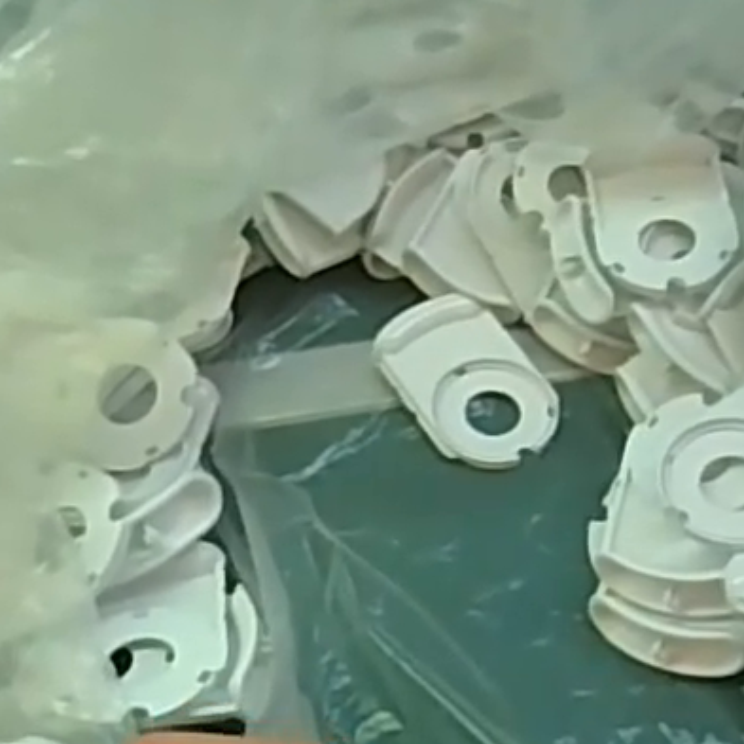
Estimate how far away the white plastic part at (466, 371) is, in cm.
51.4
